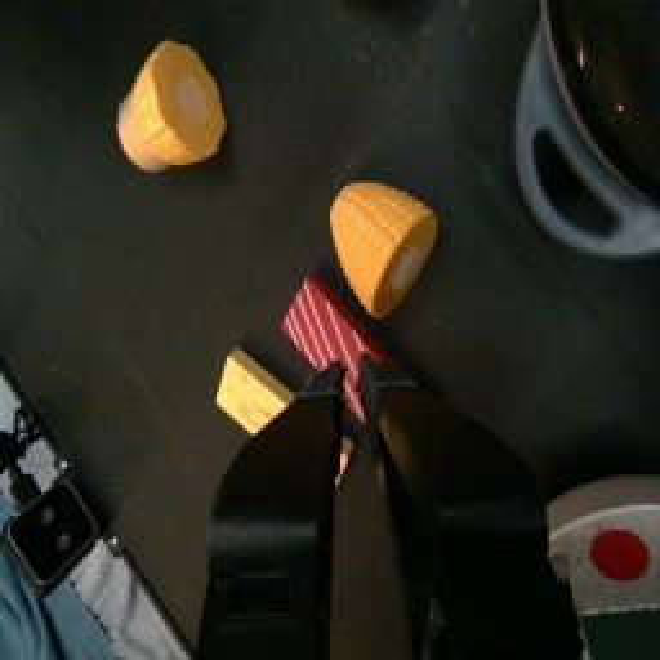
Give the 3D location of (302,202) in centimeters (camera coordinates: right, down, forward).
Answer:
(-1.4, -4.6, 19.7)

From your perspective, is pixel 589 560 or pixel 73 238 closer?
pixel 589 560

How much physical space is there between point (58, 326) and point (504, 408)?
11.49 inches

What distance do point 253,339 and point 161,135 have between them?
8.8 centimetres

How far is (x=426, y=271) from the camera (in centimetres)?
18.2

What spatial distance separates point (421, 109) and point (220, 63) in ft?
0.333

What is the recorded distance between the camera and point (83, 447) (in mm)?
303

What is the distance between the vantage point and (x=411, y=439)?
3.49 inches

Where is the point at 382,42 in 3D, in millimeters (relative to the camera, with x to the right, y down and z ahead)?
(21, -90, 170)

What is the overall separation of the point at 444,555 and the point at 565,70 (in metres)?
0.091

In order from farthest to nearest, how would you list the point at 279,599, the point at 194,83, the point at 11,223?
the point at 11,223 > the point at 194,83 > the point at 279,599

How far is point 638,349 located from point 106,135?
0.911ft

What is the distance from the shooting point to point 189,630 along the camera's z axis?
0.303 meters

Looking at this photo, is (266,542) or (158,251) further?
(158,251)

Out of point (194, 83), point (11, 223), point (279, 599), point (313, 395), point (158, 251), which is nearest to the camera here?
point (279, 599)

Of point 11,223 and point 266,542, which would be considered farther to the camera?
point 11,223

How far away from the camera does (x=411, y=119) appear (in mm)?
172

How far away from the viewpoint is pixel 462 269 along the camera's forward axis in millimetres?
176

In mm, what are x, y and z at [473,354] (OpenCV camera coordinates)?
(63, 9, 181)

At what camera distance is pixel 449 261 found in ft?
0.581

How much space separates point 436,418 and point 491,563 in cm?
3.0

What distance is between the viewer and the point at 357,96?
0.583 feet

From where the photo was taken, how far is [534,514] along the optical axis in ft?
0.232
